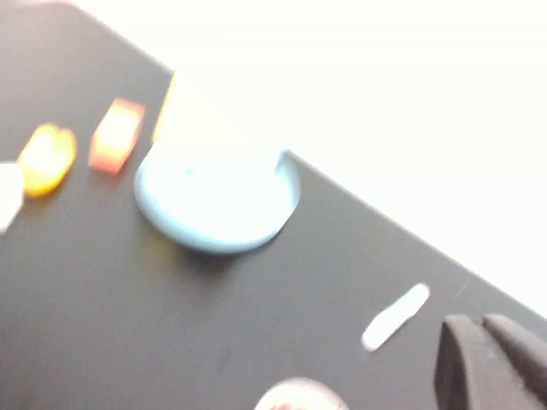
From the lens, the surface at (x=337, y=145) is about 74.8 cm away.
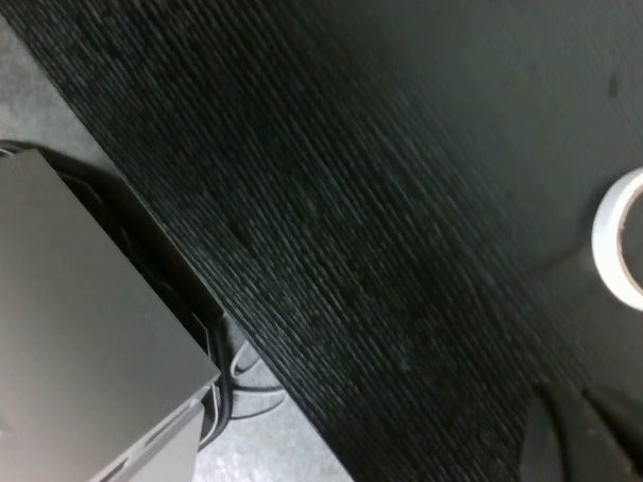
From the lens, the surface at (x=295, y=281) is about 38.1 cm away.
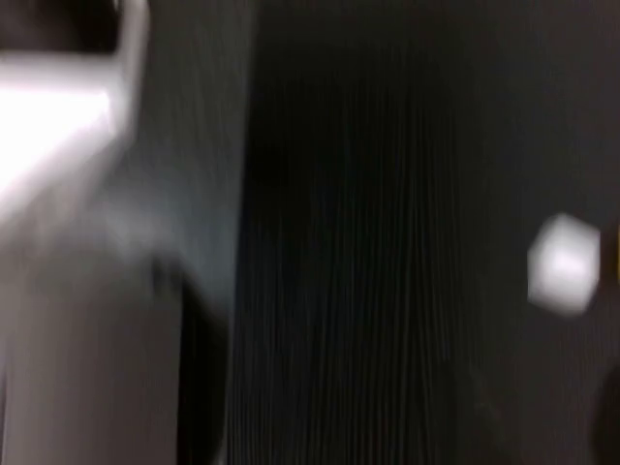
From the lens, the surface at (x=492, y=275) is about 42.0 cm away.
